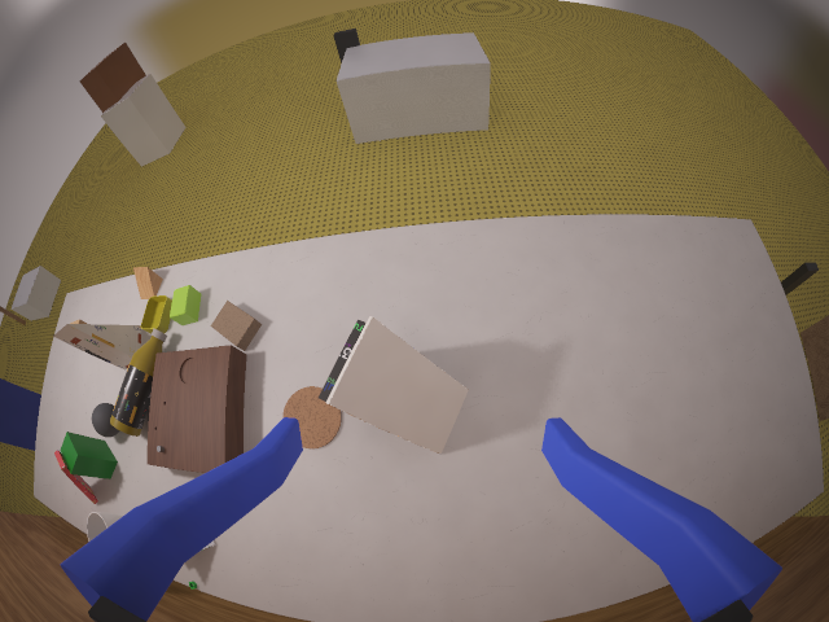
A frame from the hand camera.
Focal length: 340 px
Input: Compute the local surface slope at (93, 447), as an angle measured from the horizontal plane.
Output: 90°.
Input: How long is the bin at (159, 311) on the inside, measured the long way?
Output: 67 mm.
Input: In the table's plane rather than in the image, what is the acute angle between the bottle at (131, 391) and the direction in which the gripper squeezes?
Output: 73°.
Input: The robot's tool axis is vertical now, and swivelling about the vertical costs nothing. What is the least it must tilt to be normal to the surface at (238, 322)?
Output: 0°.
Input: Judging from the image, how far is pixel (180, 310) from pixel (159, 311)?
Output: 117 mm.
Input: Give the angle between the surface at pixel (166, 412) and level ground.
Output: 0°.
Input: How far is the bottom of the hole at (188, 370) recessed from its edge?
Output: 4 mm.
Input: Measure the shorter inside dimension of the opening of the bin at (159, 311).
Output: 59 mm.
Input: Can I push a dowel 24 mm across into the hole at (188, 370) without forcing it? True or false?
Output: True.
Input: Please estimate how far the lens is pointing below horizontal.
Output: 65°.
